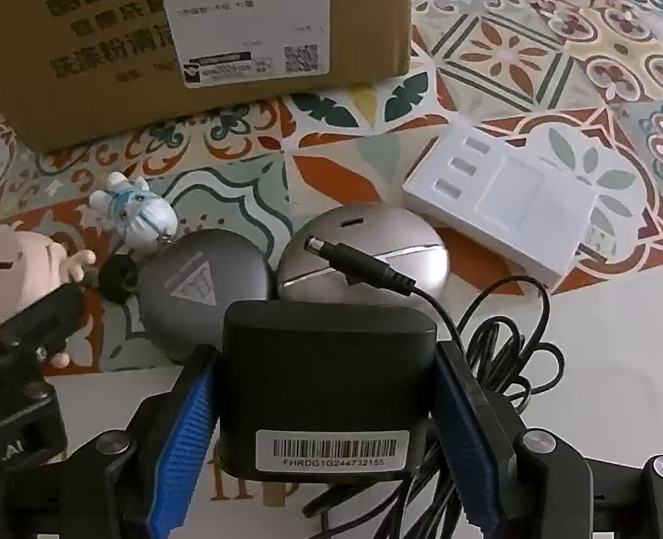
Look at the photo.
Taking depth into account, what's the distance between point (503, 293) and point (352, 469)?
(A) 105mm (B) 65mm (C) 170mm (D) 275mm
(A) 105mm
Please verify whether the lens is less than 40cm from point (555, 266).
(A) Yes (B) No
(A) Yes
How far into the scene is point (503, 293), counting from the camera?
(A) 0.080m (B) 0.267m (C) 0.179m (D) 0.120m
(C) 0.179m
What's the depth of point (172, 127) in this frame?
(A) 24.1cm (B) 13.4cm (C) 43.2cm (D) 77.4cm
(A) 24.1cm
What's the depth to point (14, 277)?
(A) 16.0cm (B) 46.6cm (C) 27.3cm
(A) 16.0cm
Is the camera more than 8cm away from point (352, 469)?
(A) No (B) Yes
(B) Yes
